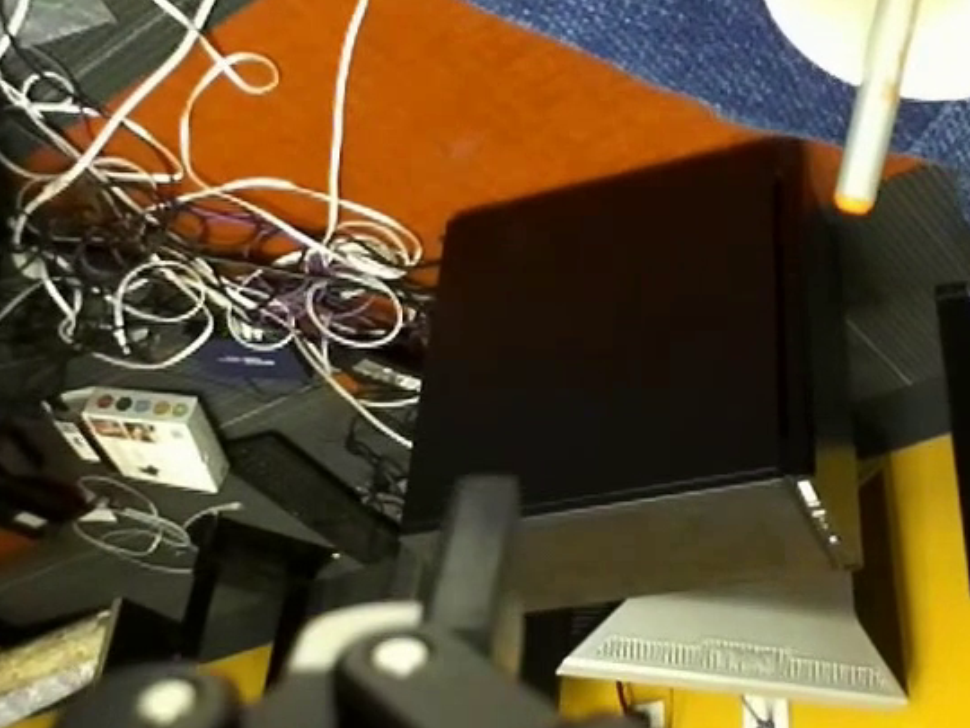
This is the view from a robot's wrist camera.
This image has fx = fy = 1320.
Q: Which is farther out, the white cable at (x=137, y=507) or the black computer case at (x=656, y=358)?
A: The white cable is further.
